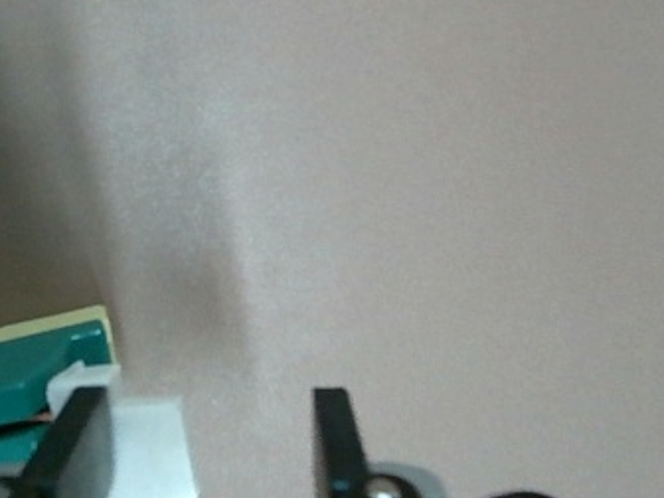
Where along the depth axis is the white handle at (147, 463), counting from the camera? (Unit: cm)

16.4cm

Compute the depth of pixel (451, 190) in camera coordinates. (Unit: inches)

9.4in

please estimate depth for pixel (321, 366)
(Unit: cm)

23.1cm

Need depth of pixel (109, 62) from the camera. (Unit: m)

0.198m

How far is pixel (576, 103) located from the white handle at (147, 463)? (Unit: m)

0.171m

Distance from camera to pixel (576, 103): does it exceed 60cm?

no

